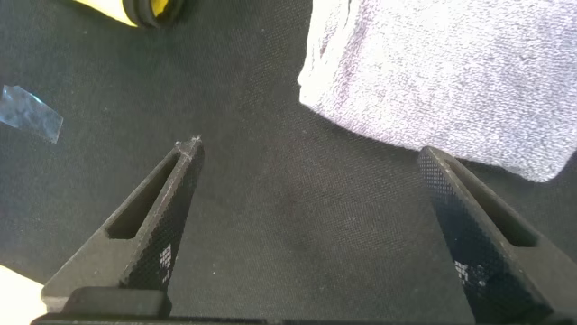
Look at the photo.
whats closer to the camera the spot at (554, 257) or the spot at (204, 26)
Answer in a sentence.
Between the spot at (554, 257) and the spot at (204, 26), the lens is nearest to the spot at (554, 257).

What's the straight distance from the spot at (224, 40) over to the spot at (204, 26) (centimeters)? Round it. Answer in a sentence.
The spot at (204, 26) lies at a distance from the spot at (224, 40) of about 2 cm.

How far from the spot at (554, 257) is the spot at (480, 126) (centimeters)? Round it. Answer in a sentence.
The real-world distance between the spot at (480, 126) and the spot at (554, 257) is approximately 10 cm.

